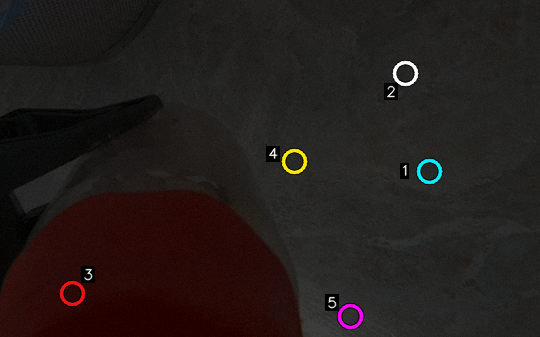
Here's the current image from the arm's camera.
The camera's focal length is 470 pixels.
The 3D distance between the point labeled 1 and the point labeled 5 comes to 12 cm.
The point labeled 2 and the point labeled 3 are 33 cm apart.
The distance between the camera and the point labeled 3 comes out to 7 cm.
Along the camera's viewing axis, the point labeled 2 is 36 cm out.
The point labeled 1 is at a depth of 36 cm.
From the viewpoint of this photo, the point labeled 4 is 39 cm away.
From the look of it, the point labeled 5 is 39 cm from the camera.
